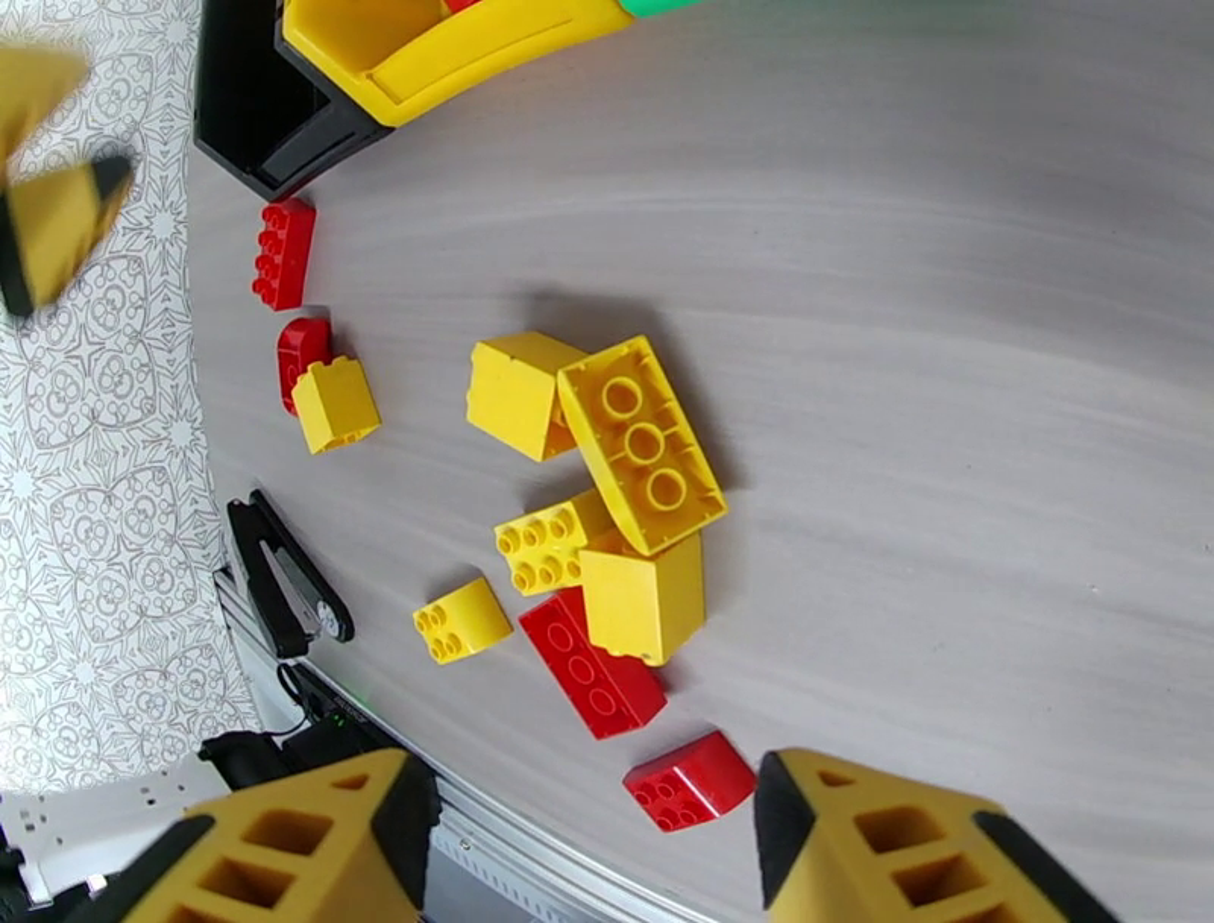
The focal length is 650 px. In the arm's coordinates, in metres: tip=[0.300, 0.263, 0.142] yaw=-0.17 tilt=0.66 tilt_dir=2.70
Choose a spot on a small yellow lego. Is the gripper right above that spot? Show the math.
Small yellow lego: pixel (463, 620)
Going straight down, the gripper lands at: (860, 522)
Error right in the picture ~ -0.172 m
Error up in the picture ~ -0.085 m
Picture right, in the arm's axes = (cos(yaw), sin(yaw)) = (cos(-0.17), sin(-0.17)) = (0.986, -0.169)
Picture up, in the arm's axes = (-sin(yaw), cos(yaw)) = (0.169, 0.986)
Move = error right * picture right + error up * picture up = -0.172 * (0.986, -0.169) + (-0.085) * (0.169, 0.986) = (-0.184, -0.055) m
New position = tip + move = (0.300, 0.263) + (-0.184, -0.055) = (0.116, 0.208) m
Length of the move = sqrt((-0.184)**2 + (-0.055)**2) = 0.192 m
Lined up (within 0.02 m)? 0.192 >= 0.02, so no
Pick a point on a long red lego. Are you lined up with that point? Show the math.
Long red lego: pixel (592, 661)
Going straight down, the gripper lands at: (860, 522)
Error right in the picture ~ -0.091 m
Error up in the picture ~ -0.073 m
Picture right, in the arm's axes = (cos(yaw), sin(yaw)) = (cos(-0.17), sin(-0.17)) = (0.986, -0.169)
Picture up, in the arm's axes = (-sin(yaw), cos(yaw)) = (0.169, 0.986)
Move = error right * picture right + error up * picture up = -0.091 * (0.986, -0.169) + (-0.073) * (0.169, 0.986) = (-0.102, -0.057) m
New position = tip + move = (0.300, 0.263) + (-0.102, -0.057) = (0.198, 0.206) m
Length of the move = sqrt((-0.102)**2 + (-0.057)**2) = 0.117 m
Lined up (within 0.02 m)? 0.117 >= 0.02, so no
